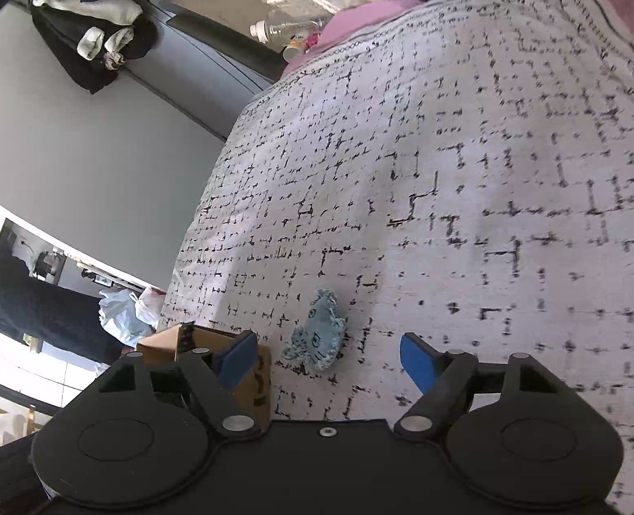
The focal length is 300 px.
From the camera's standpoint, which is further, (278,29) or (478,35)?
(278,29)

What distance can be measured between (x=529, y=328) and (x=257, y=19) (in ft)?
3.194

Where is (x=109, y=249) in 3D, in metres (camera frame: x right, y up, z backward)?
(-0.970, 0.043, -1.178)

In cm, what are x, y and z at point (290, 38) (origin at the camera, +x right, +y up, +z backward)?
(-8.0, 61.2, -68.6)

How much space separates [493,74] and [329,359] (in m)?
0.292

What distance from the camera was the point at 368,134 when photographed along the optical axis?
0.304 meters

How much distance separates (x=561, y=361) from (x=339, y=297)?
171 millimetres

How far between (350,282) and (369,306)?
0.029 meters

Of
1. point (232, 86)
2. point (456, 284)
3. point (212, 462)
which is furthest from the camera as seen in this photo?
point (232, 86)

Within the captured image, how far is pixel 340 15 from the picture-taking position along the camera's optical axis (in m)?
0.518

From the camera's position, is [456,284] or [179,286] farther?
[179,286]

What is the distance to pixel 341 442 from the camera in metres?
0.051

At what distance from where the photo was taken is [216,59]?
3.591ft

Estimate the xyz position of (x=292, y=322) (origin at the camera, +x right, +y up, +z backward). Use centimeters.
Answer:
(-2.3, -5.9, -27.2)

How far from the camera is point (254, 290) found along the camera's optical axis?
1.127 ft

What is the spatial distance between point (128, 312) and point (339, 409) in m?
1.552

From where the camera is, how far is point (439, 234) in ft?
0.657

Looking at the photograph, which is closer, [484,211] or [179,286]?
[484,211]

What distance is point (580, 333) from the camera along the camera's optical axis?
116mm

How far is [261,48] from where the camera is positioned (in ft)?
2.205

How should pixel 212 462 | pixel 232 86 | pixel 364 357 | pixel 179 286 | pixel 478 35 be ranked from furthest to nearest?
pixel 232 86
pixel 179 286
pixel 478 35
pixel 364 357
pixel 212 462

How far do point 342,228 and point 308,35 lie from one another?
718mm

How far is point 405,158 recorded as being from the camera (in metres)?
0.250
